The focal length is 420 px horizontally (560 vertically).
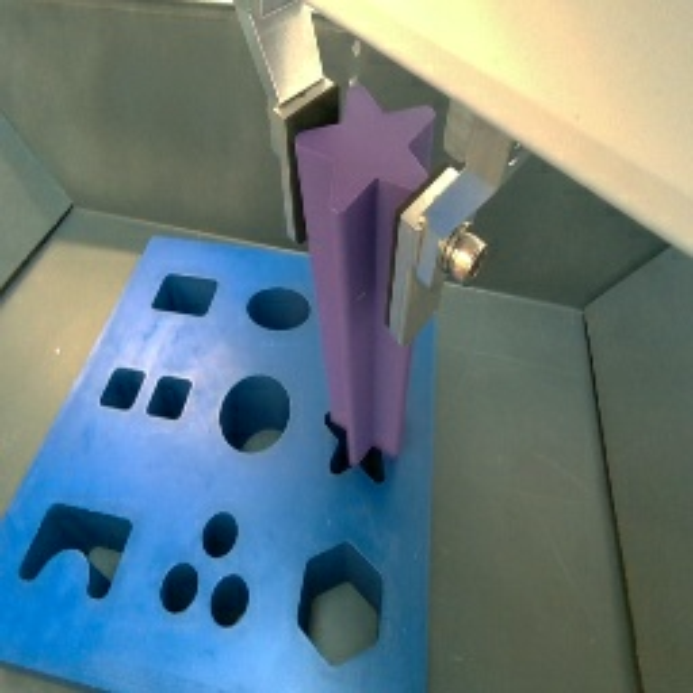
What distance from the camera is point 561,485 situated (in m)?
0.286

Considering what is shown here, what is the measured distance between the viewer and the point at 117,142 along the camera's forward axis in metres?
0.397

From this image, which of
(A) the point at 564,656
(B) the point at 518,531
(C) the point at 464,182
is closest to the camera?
(C) the point at 464,182

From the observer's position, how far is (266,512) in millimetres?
228

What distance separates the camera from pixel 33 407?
0.322m

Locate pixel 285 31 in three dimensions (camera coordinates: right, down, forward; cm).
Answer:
(-1.5, -6.6, 11.8)

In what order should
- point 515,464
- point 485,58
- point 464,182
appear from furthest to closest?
point 515,464 → point 464,182 → point 485,58

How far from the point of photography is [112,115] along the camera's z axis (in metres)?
0.386

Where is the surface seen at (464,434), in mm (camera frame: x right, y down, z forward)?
(91, 48, 306)

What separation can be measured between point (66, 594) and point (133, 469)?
54 mm

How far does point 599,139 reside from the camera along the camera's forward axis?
64mm

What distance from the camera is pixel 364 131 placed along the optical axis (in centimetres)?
13.0

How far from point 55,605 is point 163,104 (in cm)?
30.3

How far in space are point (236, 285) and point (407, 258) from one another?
8.74 inches

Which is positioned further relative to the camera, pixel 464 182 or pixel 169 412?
pixel 169 412

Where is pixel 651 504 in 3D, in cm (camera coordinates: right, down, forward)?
(19.0, 7.2, 25.5)

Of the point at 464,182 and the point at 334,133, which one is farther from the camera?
the point at 334,133

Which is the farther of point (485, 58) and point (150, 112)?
point (150, 112)

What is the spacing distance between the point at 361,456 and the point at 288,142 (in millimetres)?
130

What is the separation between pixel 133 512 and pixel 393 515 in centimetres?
14.1

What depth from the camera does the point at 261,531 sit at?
0.223 metres

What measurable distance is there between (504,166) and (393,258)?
0.036m

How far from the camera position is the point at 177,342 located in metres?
0.287
